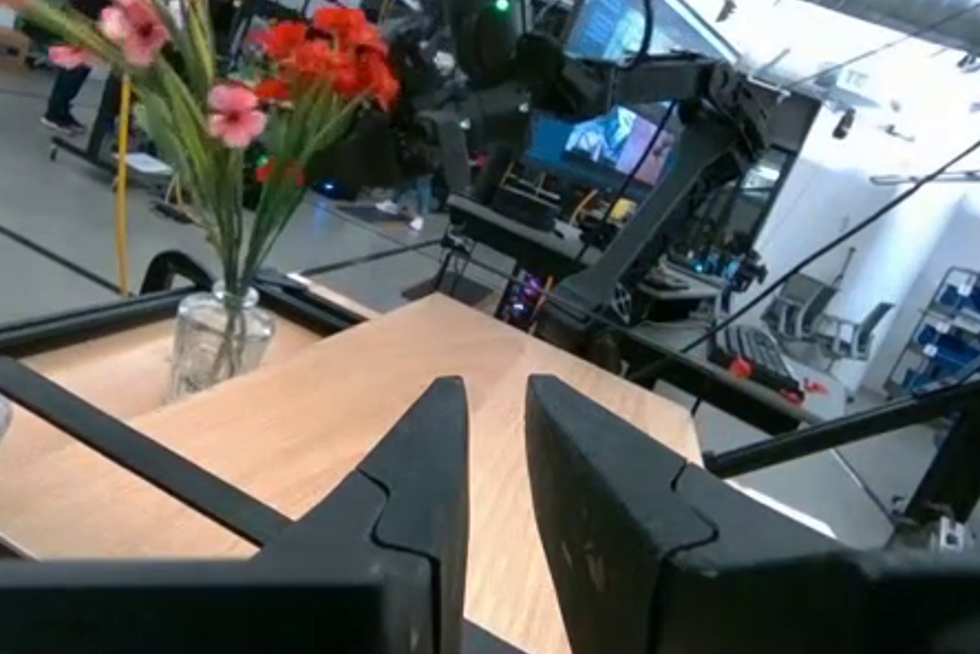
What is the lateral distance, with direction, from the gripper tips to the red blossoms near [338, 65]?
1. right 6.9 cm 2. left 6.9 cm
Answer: 2
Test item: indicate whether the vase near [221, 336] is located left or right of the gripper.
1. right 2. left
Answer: 2
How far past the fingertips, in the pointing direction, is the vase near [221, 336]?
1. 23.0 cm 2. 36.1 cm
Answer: 2
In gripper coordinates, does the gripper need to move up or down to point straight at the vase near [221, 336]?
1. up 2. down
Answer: 2
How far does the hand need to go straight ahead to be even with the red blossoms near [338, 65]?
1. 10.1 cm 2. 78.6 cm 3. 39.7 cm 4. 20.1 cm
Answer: 3
